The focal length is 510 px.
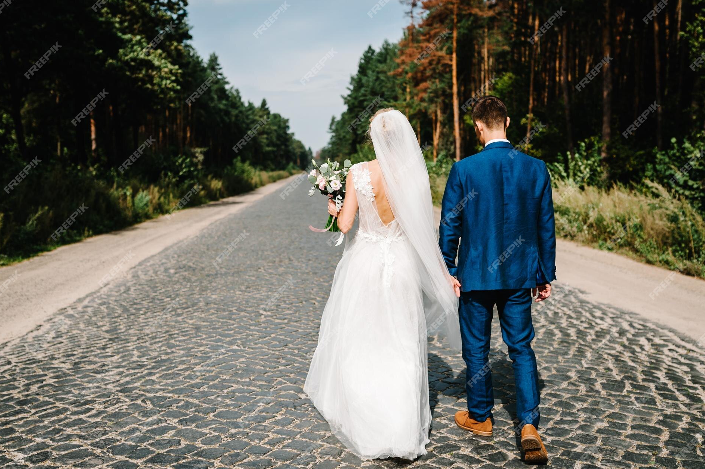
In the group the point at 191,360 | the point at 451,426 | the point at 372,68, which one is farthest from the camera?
the point at 372,68

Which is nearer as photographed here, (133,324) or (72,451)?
(72,451)

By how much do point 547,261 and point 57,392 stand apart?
169 inches

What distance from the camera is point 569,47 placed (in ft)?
99.9

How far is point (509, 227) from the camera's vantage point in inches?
138

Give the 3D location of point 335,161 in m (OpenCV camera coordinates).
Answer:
(-0.14, -0.58, 4.11)

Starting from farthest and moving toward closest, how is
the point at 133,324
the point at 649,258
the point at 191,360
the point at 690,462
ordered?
the point at 649,258 > the point at 133,324 > the point at 191,360 > the point at 690,462

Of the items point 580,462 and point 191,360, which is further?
point 191,360

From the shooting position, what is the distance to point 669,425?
392cm

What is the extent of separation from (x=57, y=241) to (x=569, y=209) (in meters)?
14.4

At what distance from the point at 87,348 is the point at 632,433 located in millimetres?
5445

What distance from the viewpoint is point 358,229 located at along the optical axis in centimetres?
406

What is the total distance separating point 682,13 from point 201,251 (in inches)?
829

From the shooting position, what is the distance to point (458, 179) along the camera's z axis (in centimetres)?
349

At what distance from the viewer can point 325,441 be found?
3.71 metres

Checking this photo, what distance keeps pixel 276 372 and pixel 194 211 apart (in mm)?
21176

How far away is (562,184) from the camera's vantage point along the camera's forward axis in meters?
16.4

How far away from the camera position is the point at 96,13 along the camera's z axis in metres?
21.4

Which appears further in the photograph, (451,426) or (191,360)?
(191,360)

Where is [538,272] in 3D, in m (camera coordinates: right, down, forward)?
(1.29, 0.26, 3.58)

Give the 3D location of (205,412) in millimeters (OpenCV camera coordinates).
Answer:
(-1181, 1437, 4129)

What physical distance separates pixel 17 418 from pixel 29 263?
8.98 metres

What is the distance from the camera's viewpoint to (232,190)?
3878cm
